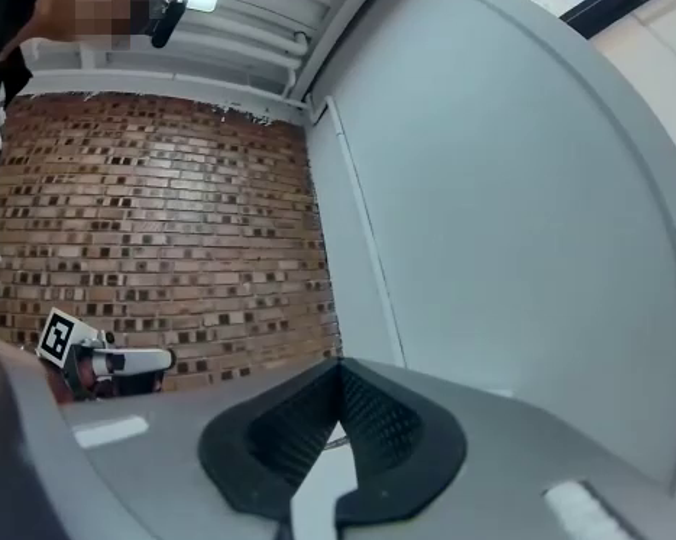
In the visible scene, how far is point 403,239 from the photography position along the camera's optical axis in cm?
78.6

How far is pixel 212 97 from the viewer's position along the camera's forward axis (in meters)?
1.100

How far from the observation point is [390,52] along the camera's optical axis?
72.9 centimetres

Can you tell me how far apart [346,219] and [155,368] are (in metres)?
0.976

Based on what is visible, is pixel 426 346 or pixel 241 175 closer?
pixel 426 346

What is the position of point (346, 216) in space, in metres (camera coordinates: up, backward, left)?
(0.269, -1.072, -0.044)

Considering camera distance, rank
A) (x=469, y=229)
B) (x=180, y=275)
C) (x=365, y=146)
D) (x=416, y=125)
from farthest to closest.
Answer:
(x=365, y=146)
(x=180, y=275)
(x=416, y=125)
(x=469, y=229)

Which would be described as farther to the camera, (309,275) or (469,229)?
(309,275)

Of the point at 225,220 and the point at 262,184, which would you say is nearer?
the point at 225,220

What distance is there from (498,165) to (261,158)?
1.236 meters

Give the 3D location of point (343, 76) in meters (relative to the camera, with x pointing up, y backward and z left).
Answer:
(1.174, -1.038, -0.032)

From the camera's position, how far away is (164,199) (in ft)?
2.785

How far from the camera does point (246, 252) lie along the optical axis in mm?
1016

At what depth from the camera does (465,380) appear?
23.29 inches

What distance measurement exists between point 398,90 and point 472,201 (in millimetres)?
601

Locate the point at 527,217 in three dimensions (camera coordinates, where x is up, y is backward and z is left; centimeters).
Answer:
(12.3, -43.6, -47.8)

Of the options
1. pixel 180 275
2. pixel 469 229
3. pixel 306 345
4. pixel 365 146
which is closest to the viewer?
pixel 469 229

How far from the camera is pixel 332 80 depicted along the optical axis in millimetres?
1146

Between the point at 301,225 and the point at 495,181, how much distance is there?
3.214 feet

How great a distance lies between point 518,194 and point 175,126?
5.320 feet

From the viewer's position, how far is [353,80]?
0.962 meters

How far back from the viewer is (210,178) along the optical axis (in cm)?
99.8

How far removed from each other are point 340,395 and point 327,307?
3.546 feet
